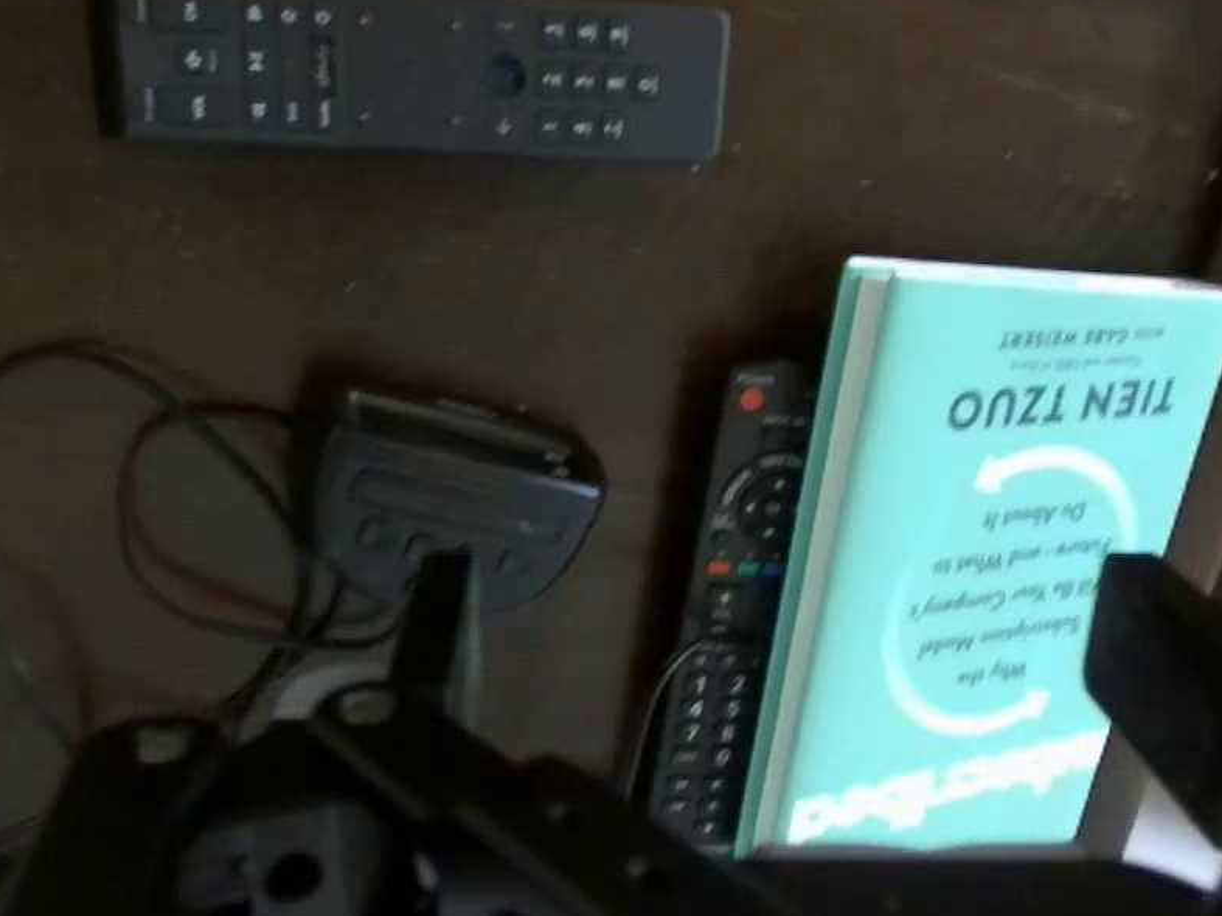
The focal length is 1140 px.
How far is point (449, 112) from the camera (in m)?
0.328
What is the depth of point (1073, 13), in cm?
38.5
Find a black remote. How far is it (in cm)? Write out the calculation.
Location: (295, 64)
Edges: (98, 52), (722, 88)
Span in the image = √((722 - 98)² + (88 - 52)²) = 625 px
Real span ≈ 17.5 cm
Depth = focal length × real span / span in the image = 1140 × 17.5 / 625 = 31.9 cm
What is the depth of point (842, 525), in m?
0.375
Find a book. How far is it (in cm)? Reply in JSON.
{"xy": [1020, 382], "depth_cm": 38.3}
